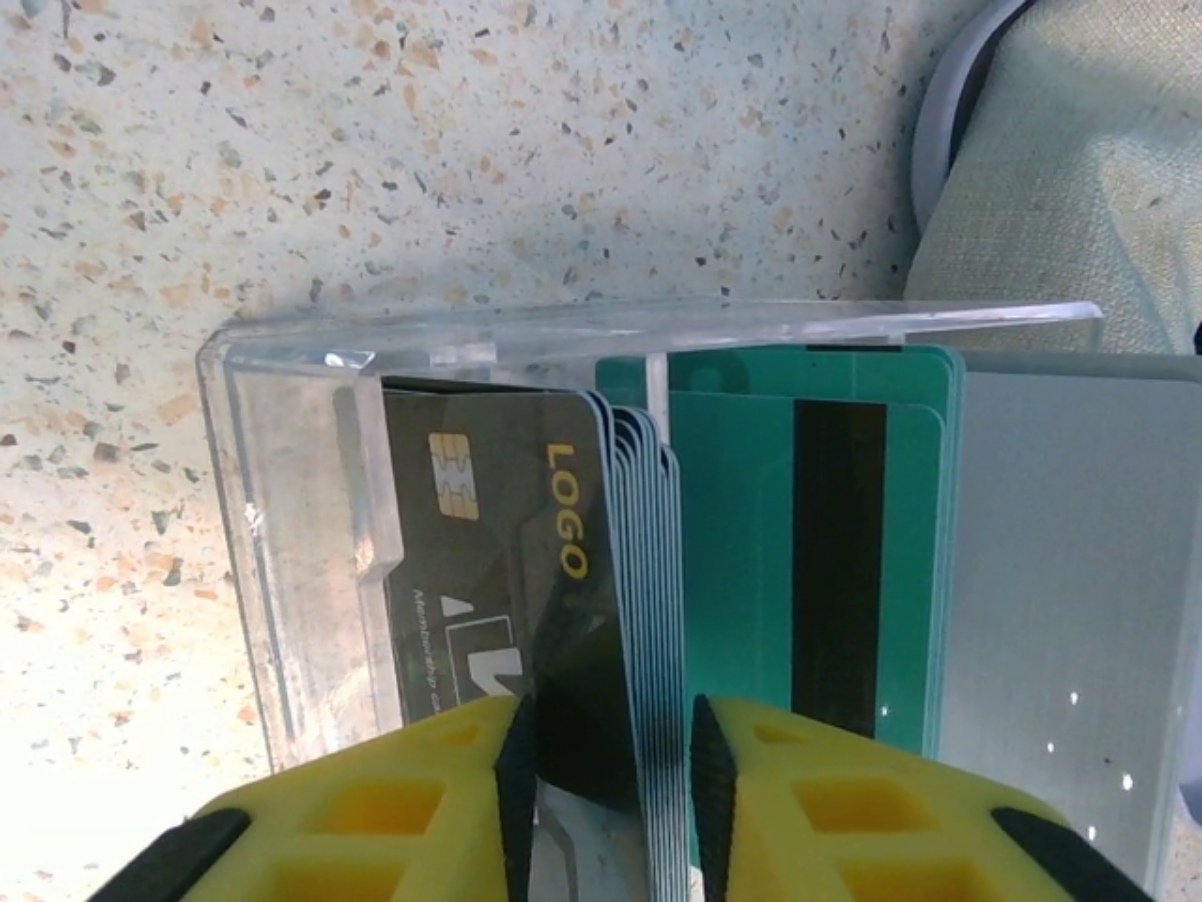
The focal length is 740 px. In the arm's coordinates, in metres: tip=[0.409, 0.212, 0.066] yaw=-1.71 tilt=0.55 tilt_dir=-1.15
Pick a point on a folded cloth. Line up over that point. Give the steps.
Folded cloth: at (1071, 170)
Going straight down, the gripper lands at: (614, 731)
Error right in the image ~ 0.097 m
Error up in the image ~ 0.077 m
Image right, in the arm's axes = (cos(yaw), sin(yaw)) = (cos(-1.71), sin(-1.71)) = (-0.139, -0.990)
Image up, in the arm's axes = (-sin(yaw), cos(yaw)) = (0.990, -0.139)
Move = error right * image right + error up * image up = 0.097 * (-0.139, -0.990) + 0.077 * (0.990, -0.139) = (0.063, -0.107) m
Goal = tip + move = (0.409, 0.212) + (0.063, -0.107) = (0.472, 0.105) m
Length of the move = sqrt(0.063**2 + (-0.107)**2) = 0.124 m
Lined up already (within 0.02 m)? 0.124 >= 0.02, so no
